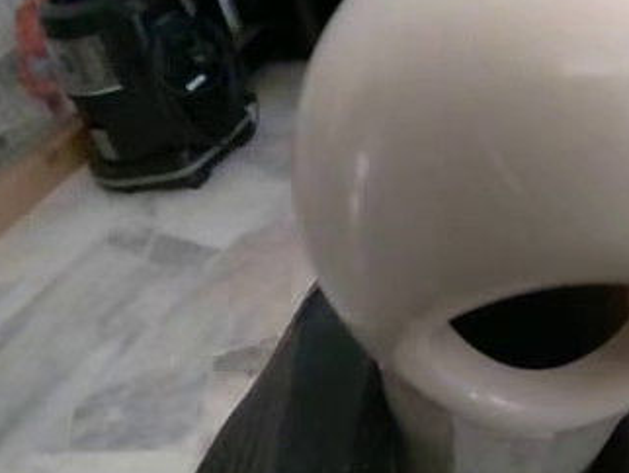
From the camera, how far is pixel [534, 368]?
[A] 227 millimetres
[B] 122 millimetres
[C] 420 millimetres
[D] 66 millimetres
[D]
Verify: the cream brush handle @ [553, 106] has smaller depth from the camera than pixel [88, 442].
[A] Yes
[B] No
[A]
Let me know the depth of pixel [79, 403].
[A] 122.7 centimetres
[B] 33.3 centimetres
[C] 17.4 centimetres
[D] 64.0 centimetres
[A]
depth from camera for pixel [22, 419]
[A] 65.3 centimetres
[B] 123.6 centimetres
[B]
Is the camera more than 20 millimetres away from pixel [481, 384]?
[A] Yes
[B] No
[A]
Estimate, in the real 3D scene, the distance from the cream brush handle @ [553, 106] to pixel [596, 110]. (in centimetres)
0.3 centimetres
